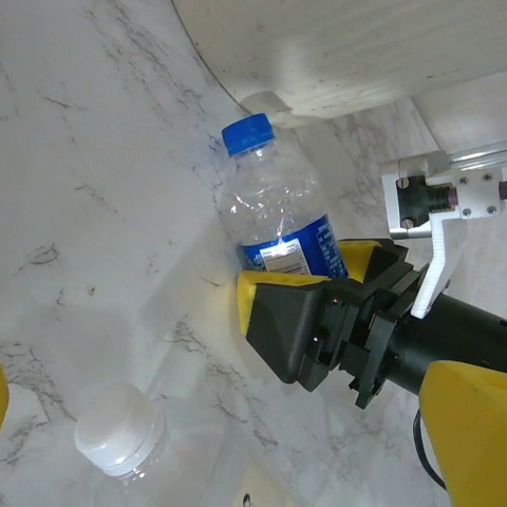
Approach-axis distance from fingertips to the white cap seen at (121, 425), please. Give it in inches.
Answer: 1.2
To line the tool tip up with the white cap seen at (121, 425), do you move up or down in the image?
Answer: down
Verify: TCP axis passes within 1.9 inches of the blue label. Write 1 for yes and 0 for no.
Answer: 0
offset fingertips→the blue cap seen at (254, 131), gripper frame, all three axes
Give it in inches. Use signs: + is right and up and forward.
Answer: 0.9, 0.6, 6.9
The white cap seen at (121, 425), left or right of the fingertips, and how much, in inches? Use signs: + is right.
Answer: -1.3
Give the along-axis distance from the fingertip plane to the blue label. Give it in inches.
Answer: 5.7
